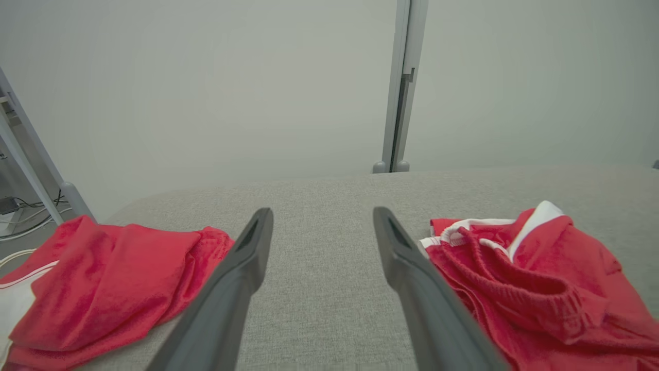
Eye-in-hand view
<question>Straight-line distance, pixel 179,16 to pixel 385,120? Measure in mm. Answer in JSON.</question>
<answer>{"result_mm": 562}</answer>
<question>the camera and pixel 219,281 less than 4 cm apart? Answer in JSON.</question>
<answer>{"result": false}</answer>
